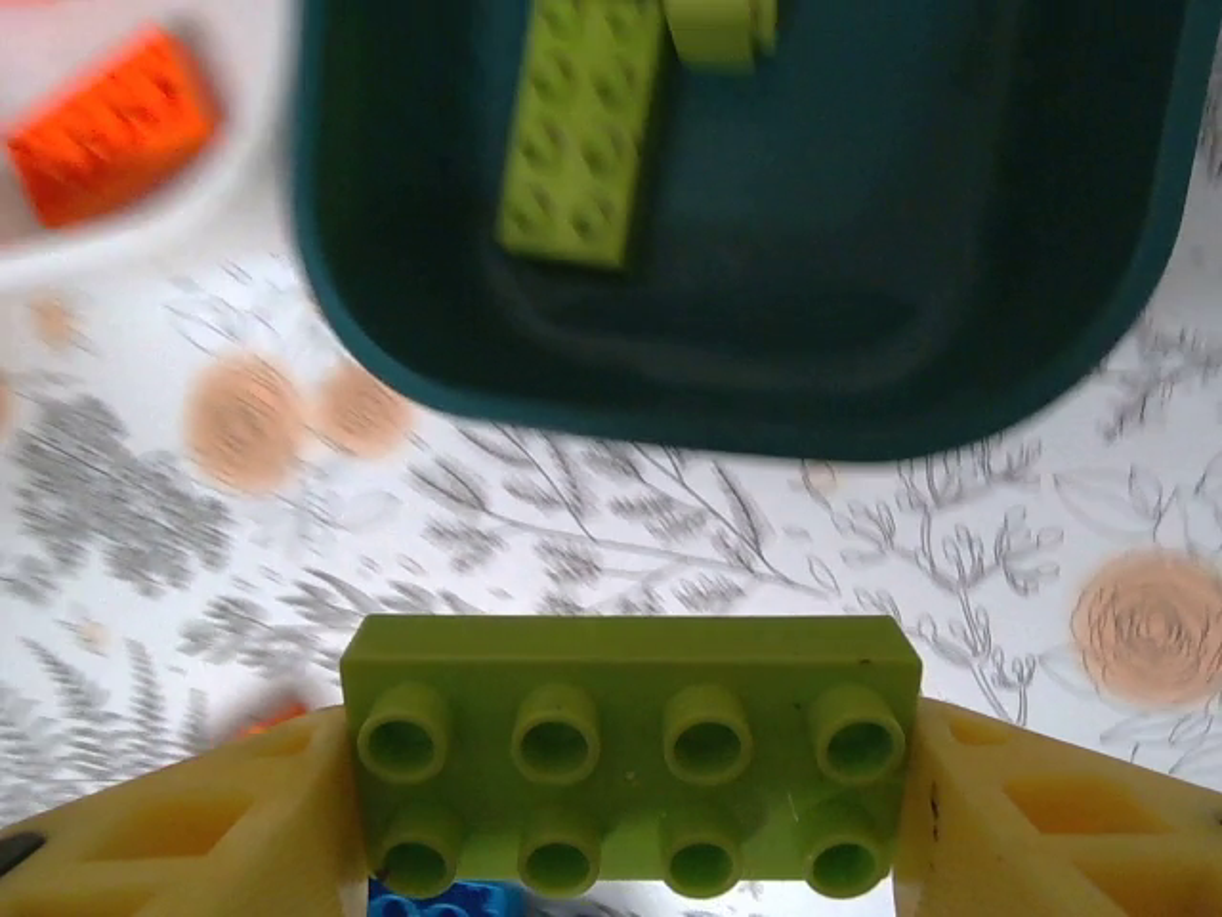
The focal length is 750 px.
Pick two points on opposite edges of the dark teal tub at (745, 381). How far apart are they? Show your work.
Actual span ≈ 15.9 cm
Edges: (296, 231), (1177, 231)
Apparent span = 1177 − 296 = 881 px
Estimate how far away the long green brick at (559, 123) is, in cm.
18.8
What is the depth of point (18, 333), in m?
0.246
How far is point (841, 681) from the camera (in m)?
0.077
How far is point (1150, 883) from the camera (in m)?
0.056
